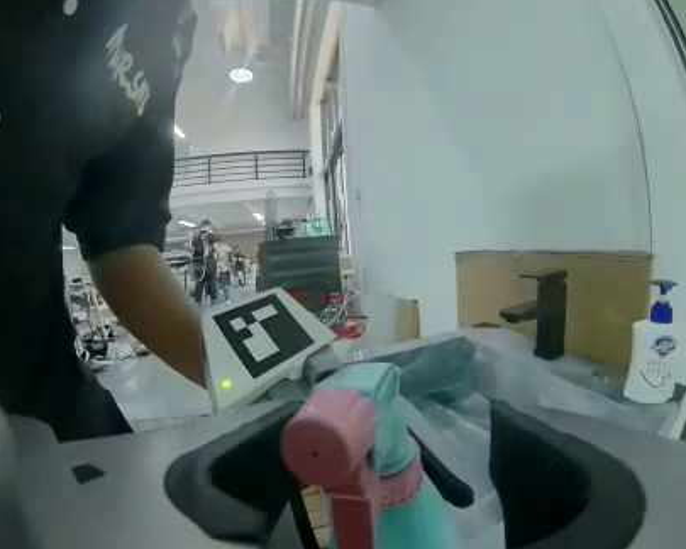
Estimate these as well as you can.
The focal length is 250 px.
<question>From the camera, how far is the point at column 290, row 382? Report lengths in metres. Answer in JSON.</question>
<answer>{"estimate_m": 0.19}</answer>
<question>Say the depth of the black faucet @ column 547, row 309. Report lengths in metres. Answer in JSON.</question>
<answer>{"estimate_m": 0.37}</answer>
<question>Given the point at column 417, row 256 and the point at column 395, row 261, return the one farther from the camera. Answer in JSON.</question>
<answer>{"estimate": "point at column 395, row 261"}</answer>
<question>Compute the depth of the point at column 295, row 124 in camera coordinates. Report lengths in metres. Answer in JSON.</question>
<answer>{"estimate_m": 4.45}</answer>
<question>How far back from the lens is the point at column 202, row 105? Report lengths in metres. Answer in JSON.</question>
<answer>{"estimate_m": 3.84}</answer>
